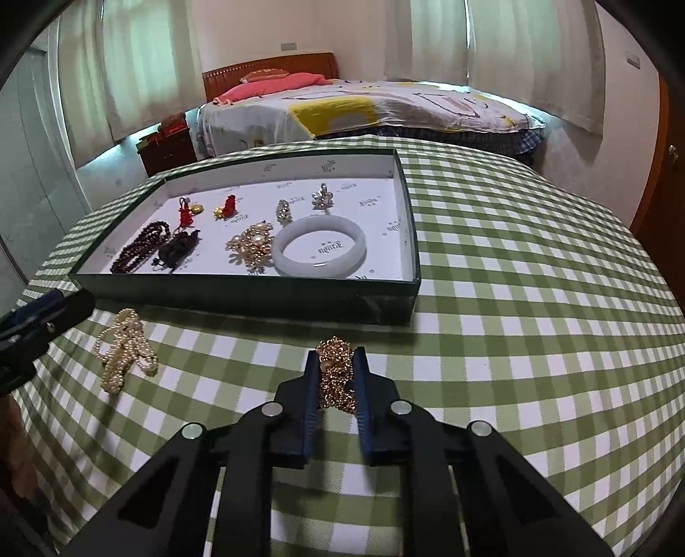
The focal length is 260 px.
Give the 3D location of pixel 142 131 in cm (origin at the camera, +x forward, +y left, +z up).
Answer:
(150.7, 170.4, 144.8)

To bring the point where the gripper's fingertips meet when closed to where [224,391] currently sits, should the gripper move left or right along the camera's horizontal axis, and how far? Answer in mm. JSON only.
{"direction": "left", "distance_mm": 60}

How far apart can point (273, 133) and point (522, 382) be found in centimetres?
66.3

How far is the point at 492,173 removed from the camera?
0.29 m

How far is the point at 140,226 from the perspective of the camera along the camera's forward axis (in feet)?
0.91

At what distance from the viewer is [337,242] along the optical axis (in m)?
0.20

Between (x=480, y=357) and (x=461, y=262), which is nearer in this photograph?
(x=480, y=357)

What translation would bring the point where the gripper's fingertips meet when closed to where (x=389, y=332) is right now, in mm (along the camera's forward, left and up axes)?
(13, -30, 15)

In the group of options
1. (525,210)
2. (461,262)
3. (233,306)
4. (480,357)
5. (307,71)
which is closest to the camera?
(480,357)

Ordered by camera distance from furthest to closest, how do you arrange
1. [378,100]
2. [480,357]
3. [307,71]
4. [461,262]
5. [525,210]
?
[307,71]
[378,100]
[525,210]
[461,262]
[480,357]

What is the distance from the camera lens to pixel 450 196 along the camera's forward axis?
24.7cm

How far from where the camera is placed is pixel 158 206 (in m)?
0.30

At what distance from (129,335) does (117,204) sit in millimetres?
470

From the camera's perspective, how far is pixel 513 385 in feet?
0.36

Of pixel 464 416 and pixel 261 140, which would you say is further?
pixel 261 140

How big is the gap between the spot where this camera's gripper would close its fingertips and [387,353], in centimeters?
2.7

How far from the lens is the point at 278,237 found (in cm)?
19.3

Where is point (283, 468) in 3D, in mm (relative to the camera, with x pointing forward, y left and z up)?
(97, 23, -77)

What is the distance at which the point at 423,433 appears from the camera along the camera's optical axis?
6.2cm

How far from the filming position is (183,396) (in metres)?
0.12

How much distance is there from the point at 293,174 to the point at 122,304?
0.24 m

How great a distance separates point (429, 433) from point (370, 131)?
0.66 m

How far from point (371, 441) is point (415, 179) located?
291 mm

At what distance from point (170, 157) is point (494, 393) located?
2.36 meters

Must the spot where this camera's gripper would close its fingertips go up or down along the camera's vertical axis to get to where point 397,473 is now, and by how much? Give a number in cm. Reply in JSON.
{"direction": "down", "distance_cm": 4.0}

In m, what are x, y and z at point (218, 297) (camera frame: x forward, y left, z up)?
(0.147, 0.069, -0.002)

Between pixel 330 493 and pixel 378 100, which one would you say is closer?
pixel 330 493
